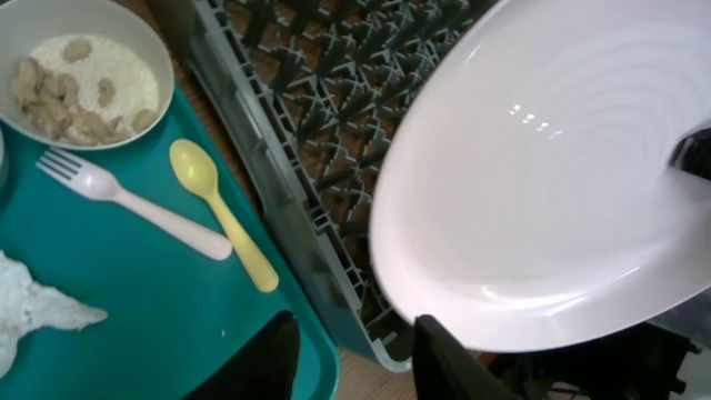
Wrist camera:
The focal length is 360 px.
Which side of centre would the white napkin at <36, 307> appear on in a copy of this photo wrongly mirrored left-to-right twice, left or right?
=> left
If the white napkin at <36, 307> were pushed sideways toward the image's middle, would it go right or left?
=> right
